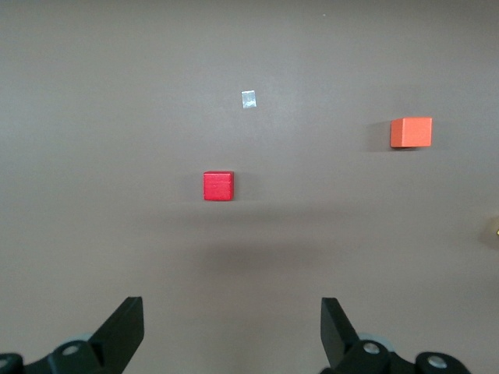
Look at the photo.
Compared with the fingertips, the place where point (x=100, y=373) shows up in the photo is lower.
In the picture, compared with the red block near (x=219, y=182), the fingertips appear lower.
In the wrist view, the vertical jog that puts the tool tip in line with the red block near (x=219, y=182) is 4.3 centimetres up.
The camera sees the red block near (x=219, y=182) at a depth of 52.8 centimetres.
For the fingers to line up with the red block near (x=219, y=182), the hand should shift 4.7 centimetres to the left.
